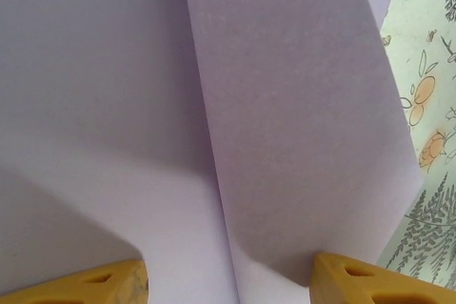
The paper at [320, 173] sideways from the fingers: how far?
2.3 centimetres right, more or less.
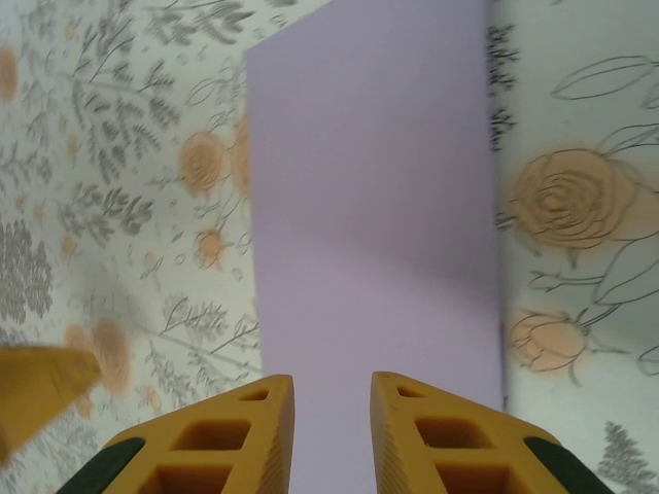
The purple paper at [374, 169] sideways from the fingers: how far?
1.4 centimetres right, more or less.
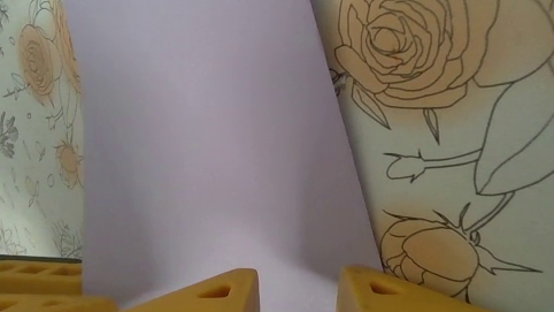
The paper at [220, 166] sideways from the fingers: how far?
1.9 centimetres left, more or less.
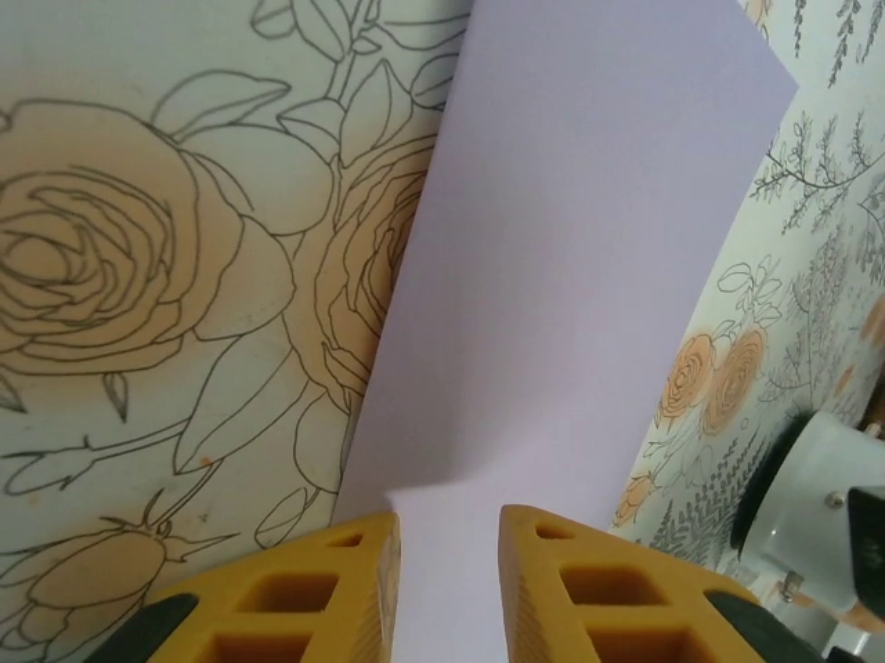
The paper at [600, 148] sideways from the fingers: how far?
2.6 centimetres right, more or less.
